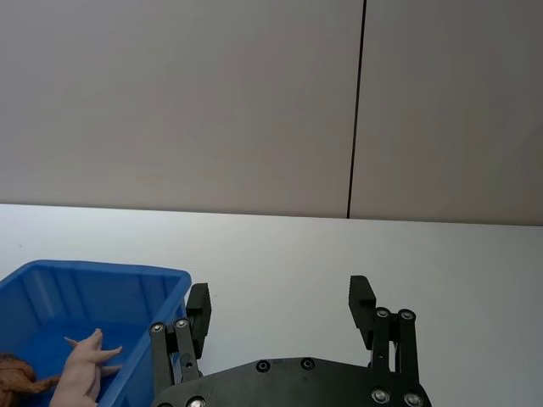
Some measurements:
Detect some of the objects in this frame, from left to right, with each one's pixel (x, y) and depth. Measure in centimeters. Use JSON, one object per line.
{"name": "blue plastic bin", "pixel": [42, 303], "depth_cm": 34.9}
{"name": "pink toy pig", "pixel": [79, 384], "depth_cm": 26.0}

